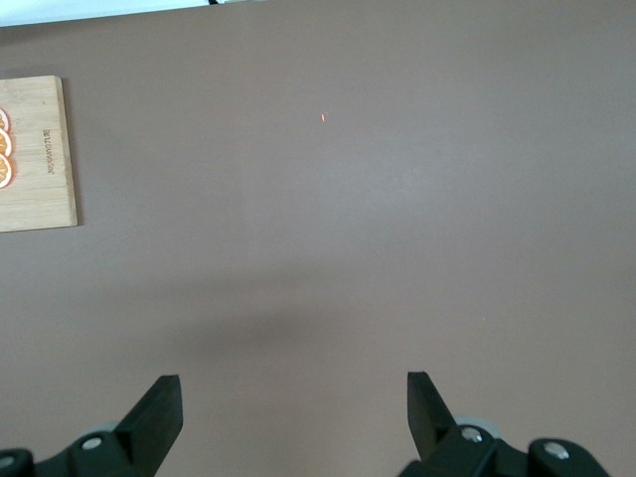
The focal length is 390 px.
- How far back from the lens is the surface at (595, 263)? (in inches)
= 24.4
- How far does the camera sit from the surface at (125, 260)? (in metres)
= 0.640
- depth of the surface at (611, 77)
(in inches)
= 23.8
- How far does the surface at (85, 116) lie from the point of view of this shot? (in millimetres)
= 628
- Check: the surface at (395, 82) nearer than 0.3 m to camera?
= No.
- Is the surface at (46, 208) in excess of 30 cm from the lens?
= Yes.
